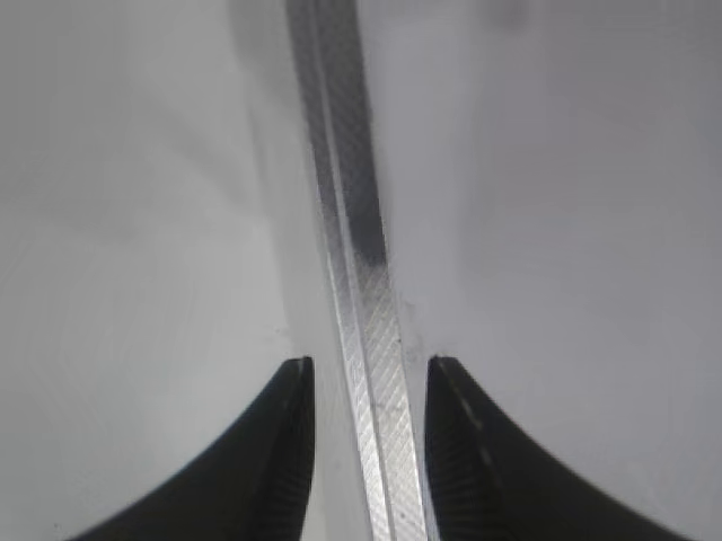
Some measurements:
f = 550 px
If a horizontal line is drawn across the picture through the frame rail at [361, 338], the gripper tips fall below it.
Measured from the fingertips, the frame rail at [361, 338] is 4.8 cm away.
